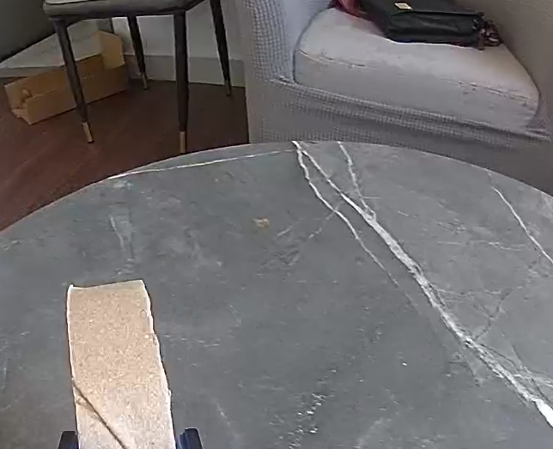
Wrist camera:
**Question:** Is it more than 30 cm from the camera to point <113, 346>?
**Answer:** no

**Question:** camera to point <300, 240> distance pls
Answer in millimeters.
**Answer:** The camera is 266 mm from point <300, 240>.

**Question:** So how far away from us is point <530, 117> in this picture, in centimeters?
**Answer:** 91 cm.

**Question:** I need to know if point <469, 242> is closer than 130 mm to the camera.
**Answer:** no

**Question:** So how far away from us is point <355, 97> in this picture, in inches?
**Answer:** Somewhere near 39 in.

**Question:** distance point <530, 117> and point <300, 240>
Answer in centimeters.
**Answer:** About 84 cm, straight-line.

